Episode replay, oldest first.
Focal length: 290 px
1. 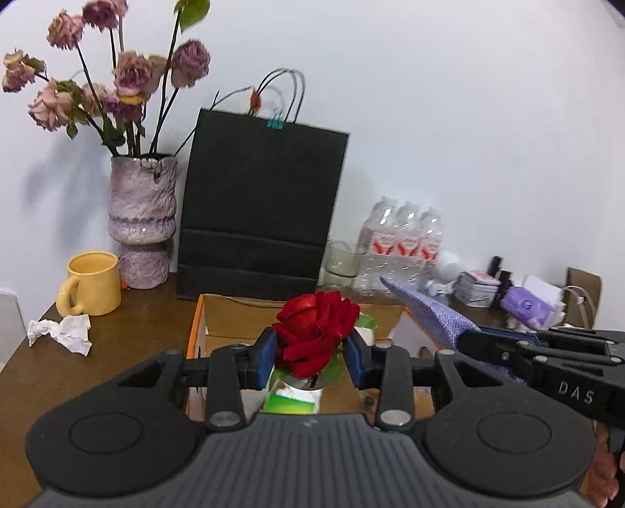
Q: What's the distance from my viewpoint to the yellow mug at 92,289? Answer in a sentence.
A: The range from the camera to the yellow mug at 92,289 is 14.1 in.
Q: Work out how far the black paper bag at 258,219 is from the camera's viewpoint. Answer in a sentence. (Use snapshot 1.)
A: The distance between the camera and the black paper bag at 258,219 comes out to 18.9 in.
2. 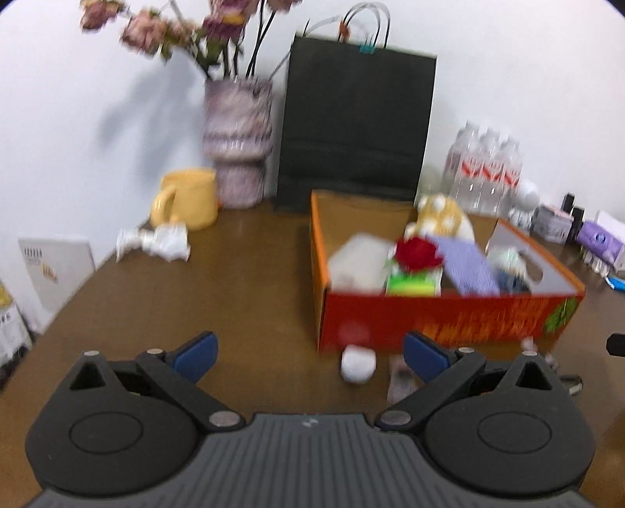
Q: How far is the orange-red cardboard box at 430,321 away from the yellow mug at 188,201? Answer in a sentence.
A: The real-world distance between the orange-red cardboard box at 430,321 and the yellow mug at 188,201 is approximately 14.8 in.
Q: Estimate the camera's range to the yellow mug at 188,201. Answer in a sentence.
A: The distance from the camera to the yellow mug at 188,201 is 16.4 in.
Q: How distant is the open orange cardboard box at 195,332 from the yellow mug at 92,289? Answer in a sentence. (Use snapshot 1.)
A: The segment joining the yellow mug at 92,289 and the open orange cardboard box at 195,332 has a length of 8.6 in.
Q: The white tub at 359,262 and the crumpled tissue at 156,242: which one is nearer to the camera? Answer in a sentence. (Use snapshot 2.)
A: Of the two, the white tub at 359,262 and the crumpled tissue at 156,242, the one nearest the camera is the white tub.
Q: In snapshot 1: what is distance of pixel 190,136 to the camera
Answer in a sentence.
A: Relative to the camera, pixel 190,136 sits at a depth of 19.4 in.
